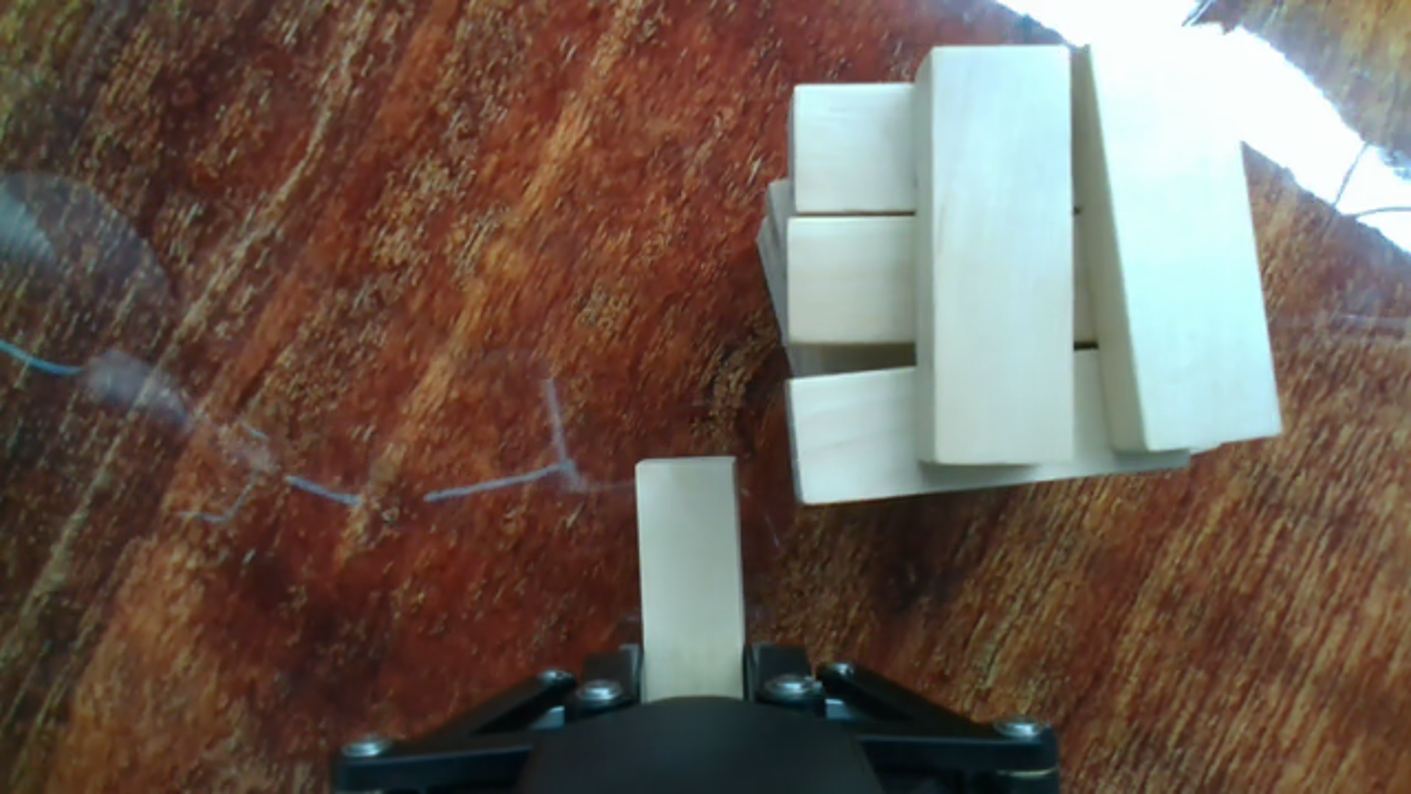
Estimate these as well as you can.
(1) What's the actual width across the matching pale wooden block at (993,117)? In inches, please.
Solution: 1.1 in
(2) Compute the real length of the matching pale wooden block at (993,117). In inches, please.
Solution: 3.0 in
(3) Find the distance between the matching pale wooden block at (993,117) and the camera. In inches, please.
Solution: 7.1 in
